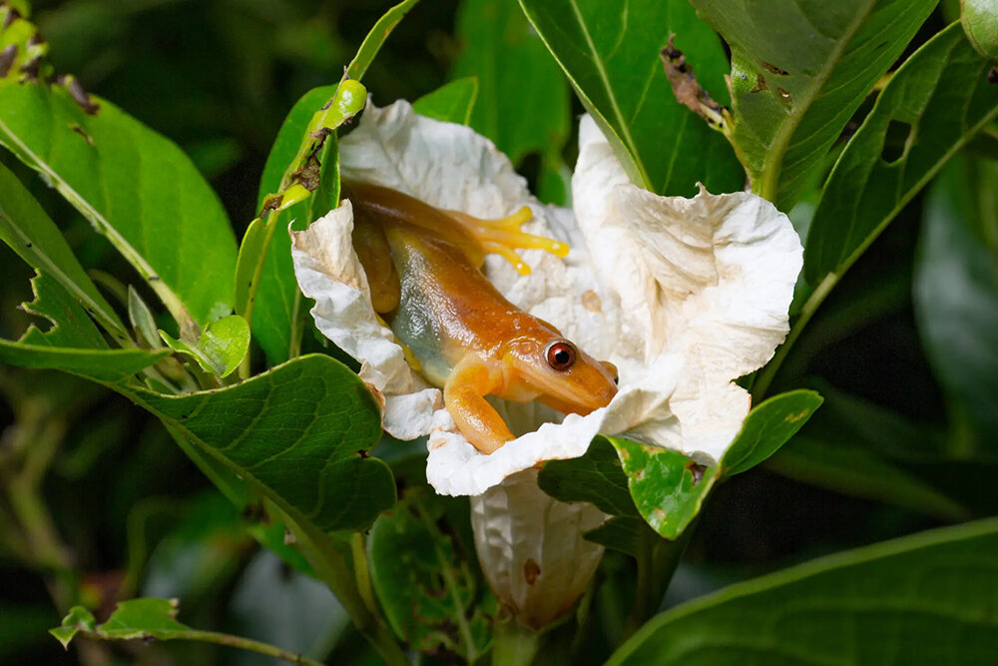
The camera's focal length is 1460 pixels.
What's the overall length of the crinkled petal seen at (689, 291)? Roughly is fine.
36 mm

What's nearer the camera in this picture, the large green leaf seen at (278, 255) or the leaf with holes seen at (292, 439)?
The leaf with holes

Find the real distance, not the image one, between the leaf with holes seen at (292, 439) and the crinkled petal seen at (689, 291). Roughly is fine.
46 mm

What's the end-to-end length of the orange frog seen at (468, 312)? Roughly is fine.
37 mm

